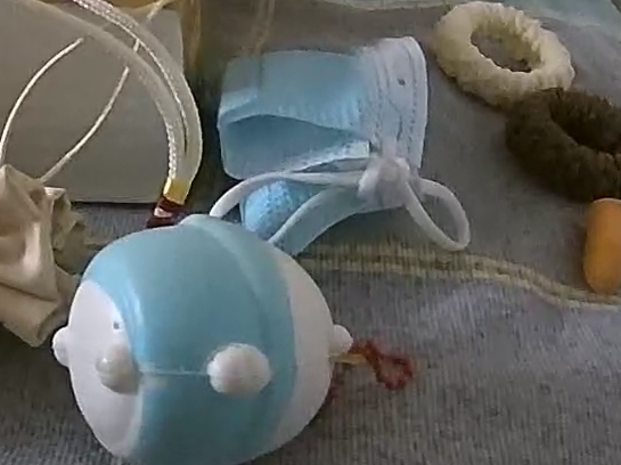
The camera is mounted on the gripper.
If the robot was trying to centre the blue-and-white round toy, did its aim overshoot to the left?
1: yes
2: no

2

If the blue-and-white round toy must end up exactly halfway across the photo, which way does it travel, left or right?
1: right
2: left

1

